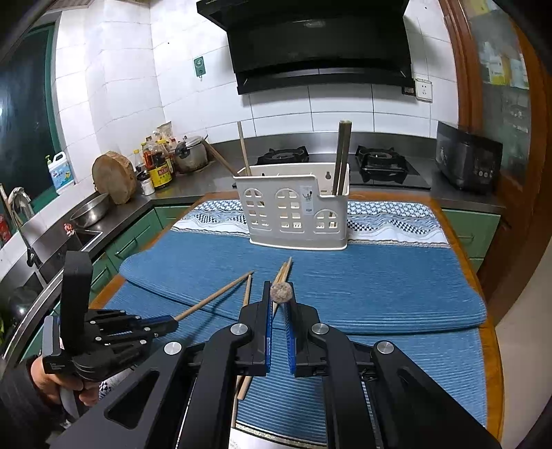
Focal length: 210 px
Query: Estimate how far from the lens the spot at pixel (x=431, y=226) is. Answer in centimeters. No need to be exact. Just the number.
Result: 37
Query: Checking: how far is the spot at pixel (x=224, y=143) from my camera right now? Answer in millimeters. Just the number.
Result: 1171
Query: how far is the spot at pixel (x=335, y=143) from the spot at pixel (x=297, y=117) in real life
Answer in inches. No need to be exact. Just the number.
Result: 10
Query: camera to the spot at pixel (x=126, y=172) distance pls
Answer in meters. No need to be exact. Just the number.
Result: 0.82
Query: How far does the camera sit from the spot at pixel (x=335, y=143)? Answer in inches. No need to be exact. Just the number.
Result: 39
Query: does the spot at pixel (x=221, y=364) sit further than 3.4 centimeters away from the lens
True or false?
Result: true
